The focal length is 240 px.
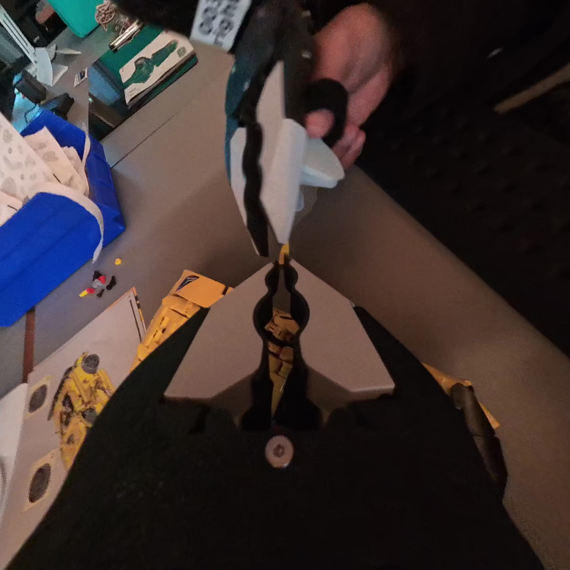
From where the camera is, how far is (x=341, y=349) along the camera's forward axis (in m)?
0.08

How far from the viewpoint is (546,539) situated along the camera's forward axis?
0.417ft

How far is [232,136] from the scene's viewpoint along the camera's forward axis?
0.19 m

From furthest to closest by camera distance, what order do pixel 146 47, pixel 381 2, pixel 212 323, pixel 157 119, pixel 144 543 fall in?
pixel 146 47 → pixel 157 119 → pixel 381 2 → pixel 212 323 → pixel 144 543

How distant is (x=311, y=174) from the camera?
148mm

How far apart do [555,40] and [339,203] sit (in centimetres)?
20.5

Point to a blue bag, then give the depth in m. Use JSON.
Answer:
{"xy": [58, 222], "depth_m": 0.304}

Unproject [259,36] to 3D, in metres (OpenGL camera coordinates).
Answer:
(-0.016, 0.155, -0.149)

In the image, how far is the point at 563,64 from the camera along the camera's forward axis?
0.658 feet

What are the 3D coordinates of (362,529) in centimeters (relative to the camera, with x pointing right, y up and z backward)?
(1.3, -4.1, -4.0)

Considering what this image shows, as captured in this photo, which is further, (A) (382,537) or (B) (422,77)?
(B) (422,77)

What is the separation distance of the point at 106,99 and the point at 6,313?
525 millimetres

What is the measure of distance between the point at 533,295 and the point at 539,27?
220mm

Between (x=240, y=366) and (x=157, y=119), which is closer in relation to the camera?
(x=240, y=366)

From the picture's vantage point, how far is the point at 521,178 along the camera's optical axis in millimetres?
169

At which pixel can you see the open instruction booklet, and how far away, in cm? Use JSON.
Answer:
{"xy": [92, 354], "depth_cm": 29.8}

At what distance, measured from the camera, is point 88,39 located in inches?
32.04

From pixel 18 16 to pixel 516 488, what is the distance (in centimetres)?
333.2

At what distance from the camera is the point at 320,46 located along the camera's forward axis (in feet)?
0.49
